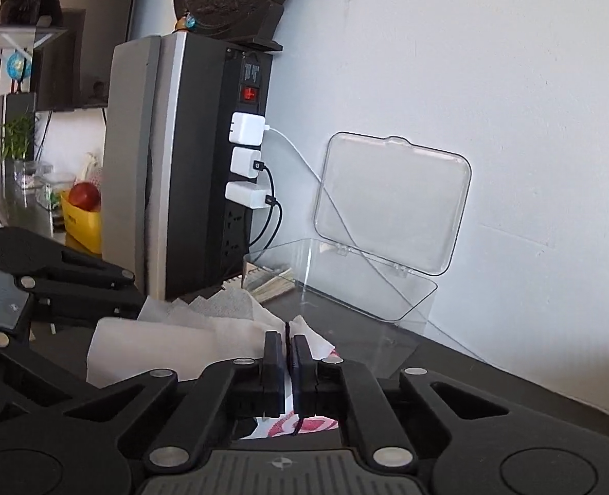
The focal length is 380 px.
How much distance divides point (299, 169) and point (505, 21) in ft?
1.405

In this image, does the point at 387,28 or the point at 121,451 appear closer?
the point at 121,451

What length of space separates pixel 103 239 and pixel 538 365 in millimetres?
805

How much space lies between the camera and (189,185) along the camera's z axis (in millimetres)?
615

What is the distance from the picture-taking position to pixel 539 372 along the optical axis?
46.3 centimetres

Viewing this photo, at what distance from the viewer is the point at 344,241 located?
0.640 meters

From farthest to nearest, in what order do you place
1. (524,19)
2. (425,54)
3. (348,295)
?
(348,295)
(425,54)
(524,19)

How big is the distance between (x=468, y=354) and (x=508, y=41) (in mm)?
462

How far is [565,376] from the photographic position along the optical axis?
437 mm

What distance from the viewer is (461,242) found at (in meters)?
0.520

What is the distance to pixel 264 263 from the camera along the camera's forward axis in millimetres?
728

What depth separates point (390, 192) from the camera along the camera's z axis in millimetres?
575

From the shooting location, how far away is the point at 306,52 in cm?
61.4

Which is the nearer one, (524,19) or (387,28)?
(524,19)

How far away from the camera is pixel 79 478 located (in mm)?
46

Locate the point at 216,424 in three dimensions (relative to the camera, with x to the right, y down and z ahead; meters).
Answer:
(-0.018, 0.037, 0.072)

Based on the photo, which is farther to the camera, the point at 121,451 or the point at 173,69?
the point at 173,69

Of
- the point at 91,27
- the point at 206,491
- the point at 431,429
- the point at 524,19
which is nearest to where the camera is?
the point at 206,491

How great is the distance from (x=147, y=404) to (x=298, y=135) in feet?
2.060

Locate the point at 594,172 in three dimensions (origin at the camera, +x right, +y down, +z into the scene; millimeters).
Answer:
(379, -97, 384)

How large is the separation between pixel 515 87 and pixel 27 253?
0.551 metres

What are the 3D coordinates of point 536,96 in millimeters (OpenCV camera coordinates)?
(313, -200, 413)

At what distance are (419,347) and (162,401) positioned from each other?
52.6 cm
